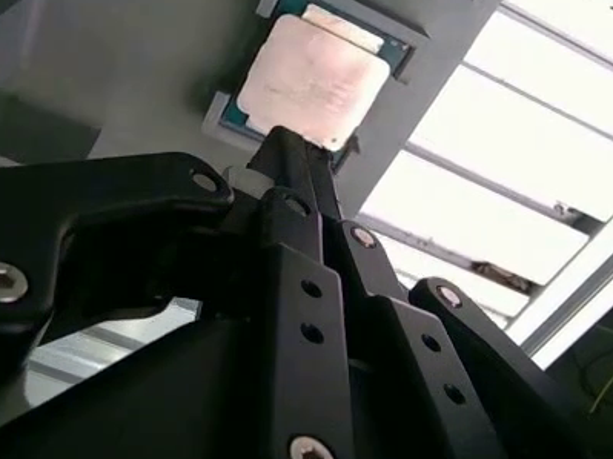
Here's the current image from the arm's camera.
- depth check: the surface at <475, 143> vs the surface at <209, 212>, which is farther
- The surface at <475, 143>.
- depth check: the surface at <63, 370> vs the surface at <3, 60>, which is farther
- The surface at <63, 370>.
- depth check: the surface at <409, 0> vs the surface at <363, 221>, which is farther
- The surface at <363, 221>.
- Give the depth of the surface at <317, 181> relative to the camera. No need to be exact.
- ~150 millimeters.
